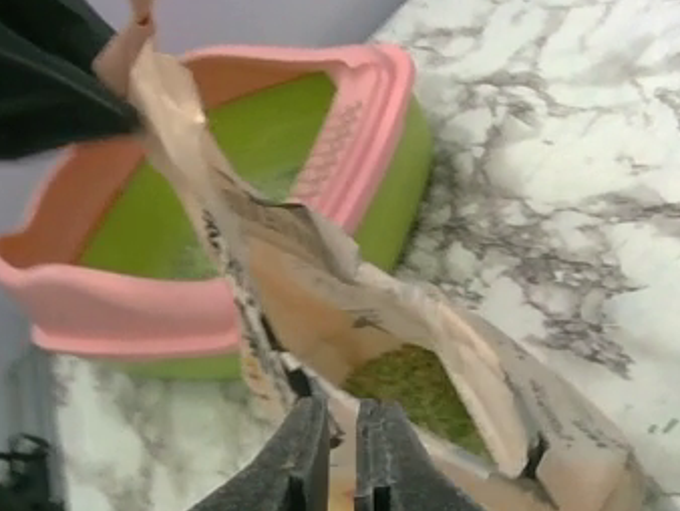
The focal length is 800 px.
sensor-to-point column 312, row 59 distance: 0.623 metres
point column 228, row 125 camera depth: 0.780 metres
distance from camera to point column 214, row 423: 0.601 metres
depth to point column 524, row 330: 0.462 metres
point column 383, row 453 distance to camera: 0.111 metres
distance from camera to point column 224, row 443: 0.577 metres
